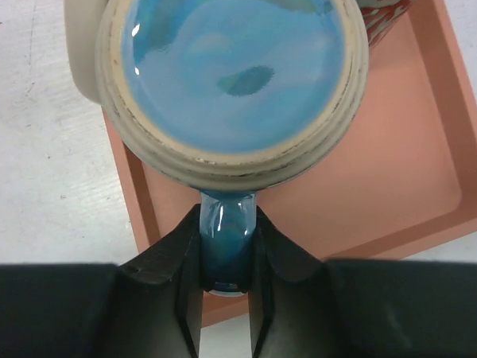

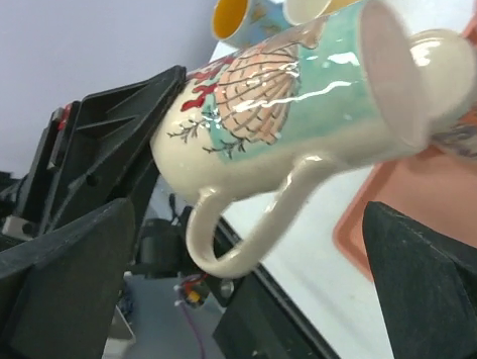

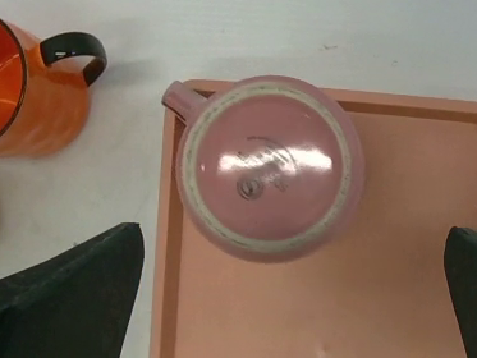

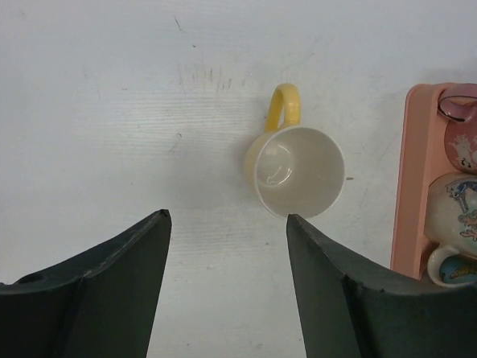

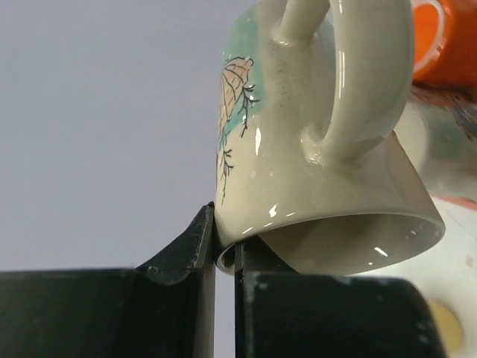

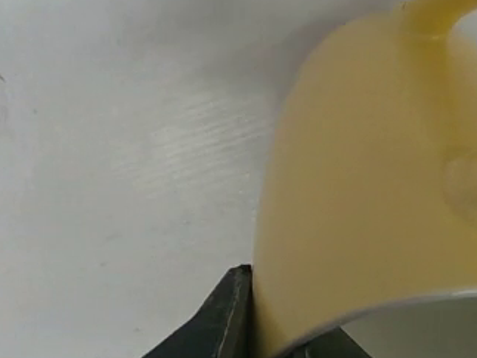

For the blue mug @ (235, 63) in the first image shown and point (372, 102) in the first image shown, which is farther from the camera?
Point (372, 102) in the first image shown sits farther back.
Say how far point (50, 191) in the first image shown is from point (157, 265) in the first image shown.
My estimate is 17.0 cm.
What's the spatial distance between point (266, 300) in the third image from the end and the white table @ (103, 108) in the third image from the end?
Roughly 28.5 cm.
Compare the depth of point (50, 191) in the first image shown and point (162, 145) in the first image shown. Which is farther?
It's point (50, 191) in the first image shown.
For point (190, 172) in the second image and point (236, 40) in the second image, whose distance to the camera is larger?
Point (236, 40) in the second image, it's more distant.
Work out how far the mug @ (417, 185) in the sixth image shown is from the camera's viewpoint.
9.7 cm from the camera.
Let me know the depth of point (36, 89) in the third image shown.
Somewhere near 30.9 cm.
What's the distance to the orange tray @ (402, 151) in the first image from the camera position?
I'd say 22.0 cm.
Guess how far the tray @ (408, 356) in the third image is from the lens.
32.6 cm, roughly.
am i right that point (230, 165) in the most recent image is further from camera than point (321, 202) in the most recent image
yes
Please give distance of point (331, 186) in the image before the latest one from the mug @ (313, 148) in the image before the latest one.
~1.3 cm
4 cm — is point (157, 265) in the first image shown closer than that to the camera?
no
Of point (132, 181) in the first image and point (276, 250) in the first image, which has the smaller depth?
Going with point (276, 250) in the first image.
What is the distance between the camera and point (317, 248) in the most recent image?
Roughly 10.1 cm from the viewpoint.
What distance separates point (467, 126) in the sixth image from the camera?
The camera is 10.5 cm from point (467, 126) in the sixth image.
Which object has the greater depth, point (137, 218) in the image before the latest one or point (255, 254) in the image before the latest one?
Point (137, 218) in the image before the latest one is more distant.
